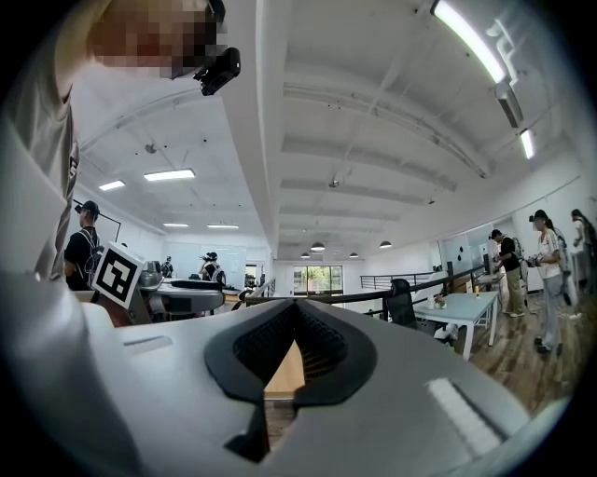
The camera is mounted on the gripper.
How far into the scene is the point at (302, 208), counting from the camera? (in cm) Maybe 550.6 cm.
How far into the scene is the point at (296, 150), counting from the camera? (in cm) 259.1 cm or so.
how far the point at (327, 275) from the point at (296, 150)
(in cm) I get 576.8 cm.
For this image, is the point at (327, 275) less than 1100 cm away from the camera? Yes.
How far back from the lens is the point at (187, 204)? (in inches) 192.6 in from the camera.
